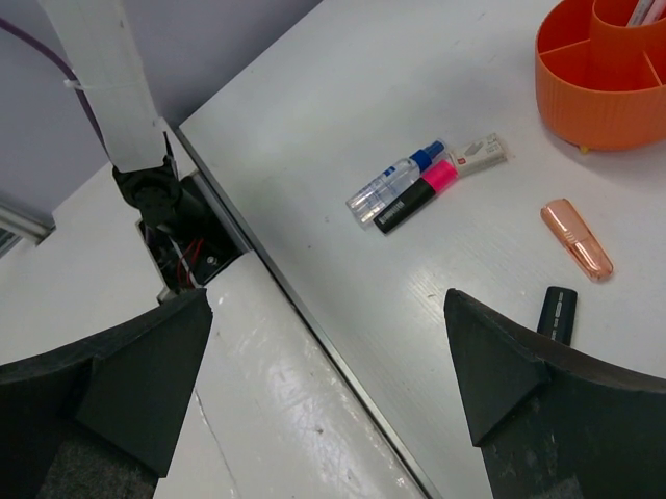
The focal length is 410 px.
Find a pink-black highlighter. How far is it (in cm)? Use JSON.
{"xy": [442, 174], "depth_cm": 44.8}
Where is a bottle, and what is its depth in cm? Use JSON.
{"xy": [376, 197], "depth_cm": 45.8}
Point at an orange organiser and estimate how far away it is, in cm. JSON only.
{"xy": [599, 67], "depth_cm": 35.6}
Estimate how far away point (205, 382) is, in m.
0.460
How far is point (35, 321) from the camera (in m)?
0.634
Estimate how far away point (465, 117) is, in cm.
48.6
